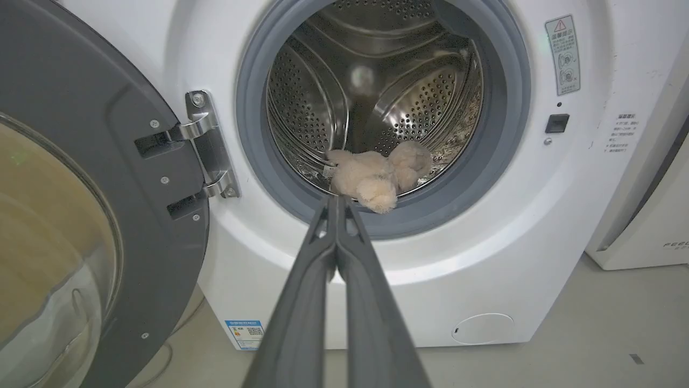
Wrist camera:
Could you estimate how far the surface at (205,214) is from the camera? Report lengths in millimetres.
319 mm
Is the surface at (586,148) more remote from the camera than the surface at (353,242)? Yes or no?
yes
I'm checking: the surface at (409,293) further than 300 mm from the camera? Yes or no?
yes
